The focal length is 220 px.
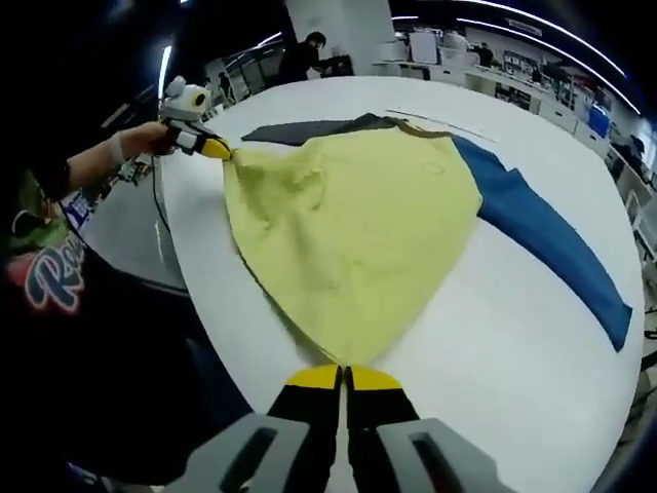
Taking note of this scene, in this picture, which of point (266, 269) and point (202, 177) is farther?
point (202, 177)

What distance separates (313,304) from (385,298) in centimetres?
6.1

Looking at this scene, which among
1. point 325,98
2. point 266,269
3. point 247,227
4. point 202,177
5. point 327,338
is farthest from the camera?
point 325,98

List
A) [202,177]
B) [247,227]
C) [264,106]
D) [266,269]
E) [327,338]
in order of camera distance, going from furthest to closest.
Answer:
[264,106]
[202,177]
[247,227]
[266,269]
[327,338]

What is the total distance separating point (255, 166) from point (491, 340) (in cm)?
32.8

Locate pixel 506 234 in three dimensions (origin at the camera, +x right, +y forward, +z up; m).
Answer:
(0.188, 0.190, 0.032)

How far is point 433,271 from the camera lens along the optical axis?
18.3 cm

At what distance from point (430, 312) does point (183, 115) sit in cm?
43.8

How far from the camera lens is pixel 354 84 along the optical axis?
729mm

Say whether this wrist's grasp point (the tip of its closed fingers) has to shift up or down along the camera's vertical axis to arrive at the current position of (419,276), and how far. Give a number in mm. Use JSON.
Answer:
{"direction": "up", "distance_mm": 43}

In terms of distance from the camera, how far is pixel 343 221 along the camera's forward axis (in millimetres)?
236

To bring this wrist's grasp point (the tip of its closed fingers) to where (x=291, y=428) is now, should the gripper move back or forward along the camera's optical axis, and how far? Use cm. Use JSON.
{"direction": "back", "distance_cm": 7.7}

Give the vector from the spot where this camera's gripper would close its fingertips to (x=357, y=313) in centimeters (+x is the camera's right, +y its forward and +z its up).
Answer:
(0.3, 4.3, 1.4)

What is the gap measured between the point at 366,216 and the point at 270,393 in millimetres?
201

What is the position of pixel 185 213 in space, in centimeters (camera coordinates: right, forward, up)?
(-31.1, 34.6, 10.0)

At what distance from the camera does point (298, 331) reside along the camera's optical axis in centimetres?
17.7

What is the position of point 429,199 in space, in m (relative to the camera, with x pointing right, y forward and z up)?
(0.106, 0.232, 0.074)

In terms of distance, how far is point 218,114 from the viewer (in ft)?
3.92

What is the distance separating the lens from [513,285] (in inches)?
6.23

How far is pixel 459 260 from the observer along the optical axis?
185mm

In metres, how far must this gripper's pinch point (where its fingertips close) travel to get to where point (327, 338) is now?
0.04

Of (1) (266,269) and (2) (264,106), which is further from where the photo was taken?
(2) (264,106)

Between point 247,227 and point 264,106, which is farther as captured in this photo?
point 264,106

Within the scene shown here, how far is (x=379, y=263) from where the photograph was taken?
0.20 metres

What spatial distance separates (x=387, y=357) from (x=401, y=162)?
0.26 metres

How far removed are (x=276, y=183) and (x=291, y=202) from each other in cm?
3.7

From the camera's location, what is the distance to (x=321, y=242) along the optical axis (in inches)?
8.30
